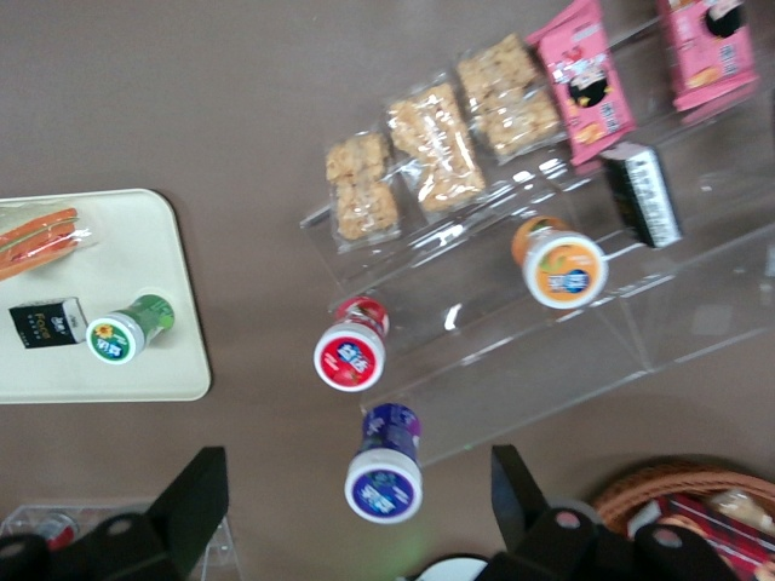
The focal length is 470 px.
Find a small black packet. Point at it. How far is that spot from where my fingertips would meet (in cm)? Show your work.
Where the fingertips would meet: pixel (363, 451), depth: about 15.5 cm
Small black packet: pixel (50, 322), depth: about 54.7 cm
Forward = object depth - fingertip depth = 54.7 - 15.5 = 39.2 cm
Right of the fingertips: about -39.6 cm
Down from the fingertips: about -1.6 cm
Distance = sqrt(forward^2 + right^2 + down^2) = sqrt(39.2^2 + (-39.6)^2 + (-1.6)^2) = 55.7 cm
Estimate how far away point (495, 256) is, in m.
0.50
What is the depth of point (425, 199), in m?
0.44
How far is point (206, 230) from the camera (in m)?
0.52
